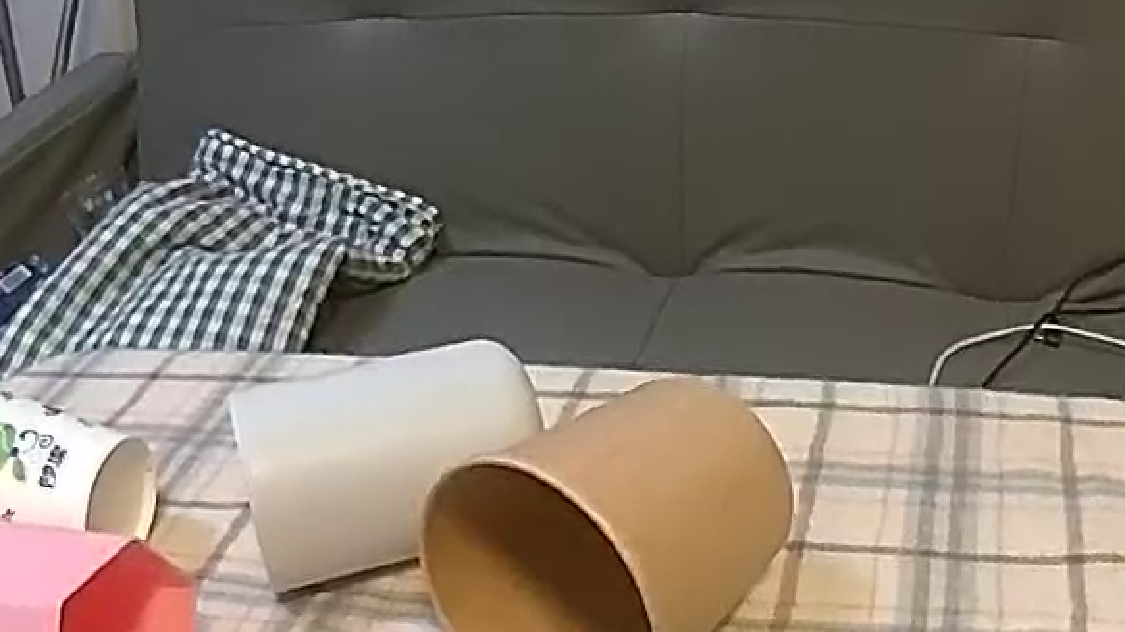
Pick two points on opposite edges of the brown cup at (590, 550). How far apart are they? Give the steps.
Physical span ≈ 11.5 cm
Opposite edges: (443, 620), (781, 460)
Span in pixels = sqrt((781 - 443)^2 + (620 - 460)^2) = 374 px
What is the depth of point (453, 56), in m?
1.011
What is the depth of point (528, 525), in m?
0.374
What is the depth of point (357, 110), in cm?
104.3
